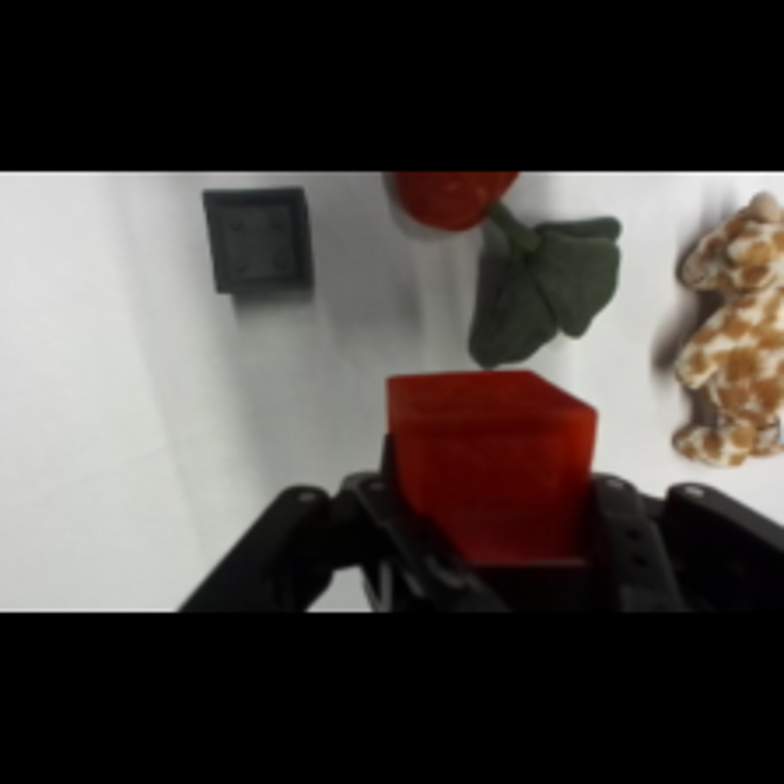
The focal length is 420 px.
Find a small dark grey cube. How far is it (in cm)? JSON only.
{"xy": [260, 239], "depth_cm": 23.8}
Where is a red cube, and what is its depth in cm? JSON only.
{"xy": [498, 460], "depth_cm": 11.3}
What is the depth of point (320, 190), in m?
0.28
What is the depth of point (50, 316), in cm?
27.7
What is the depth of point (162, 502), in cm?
31.3
